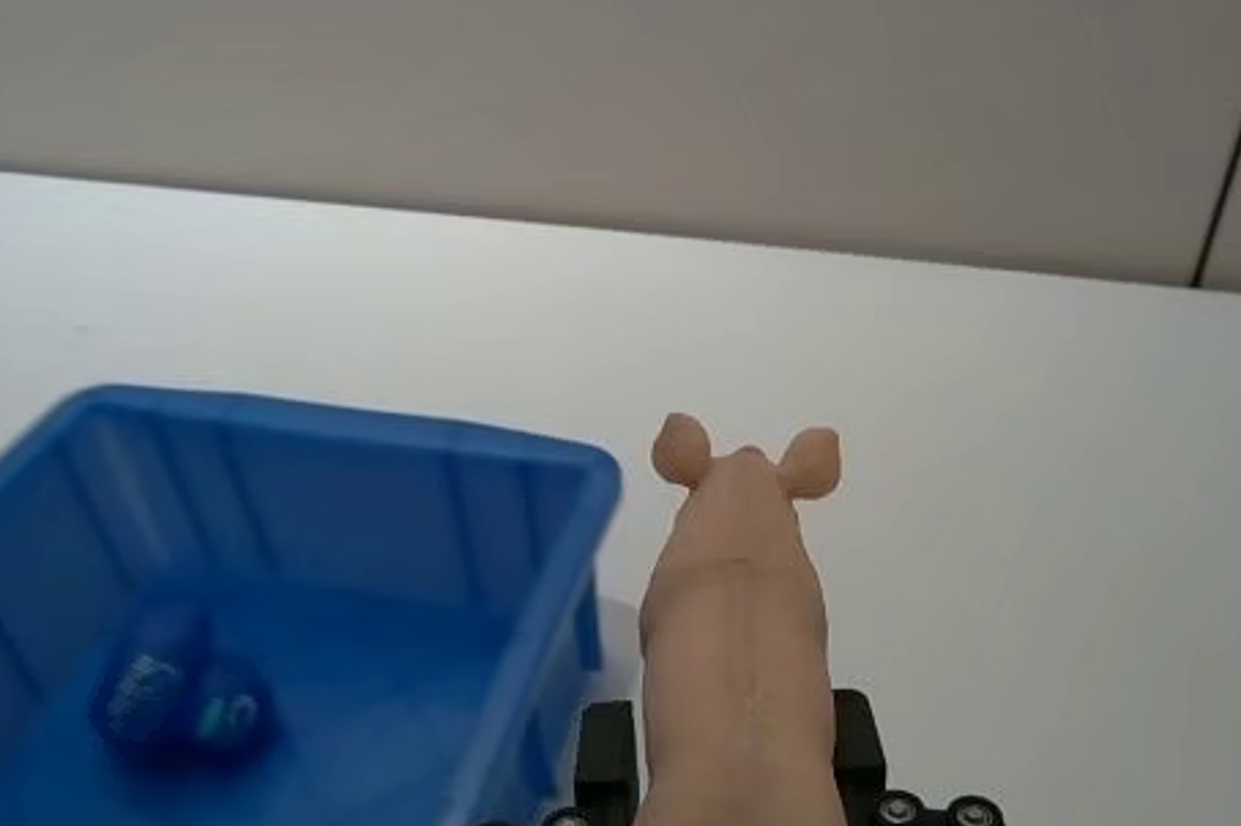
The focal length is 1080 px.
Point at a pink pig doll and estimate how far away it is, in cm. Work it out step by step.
Position in the image: (733, 622)
Edge pixels: (643, 686), (829, 686)
Span in pixels = 829 - 643 = 186 px
Physical span ~ 2.6 cm
Depth = focal length * physical span / span in pixels = 1080 * 2.6 / 186 = 15.1 cm
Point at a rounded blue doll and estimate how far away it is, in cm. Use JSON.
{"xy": [176, 690], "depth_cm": 28.8}
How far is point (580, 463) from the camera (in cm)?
30.5
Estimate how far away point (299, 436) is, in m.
0.321
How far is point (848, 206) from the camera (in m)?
0.538
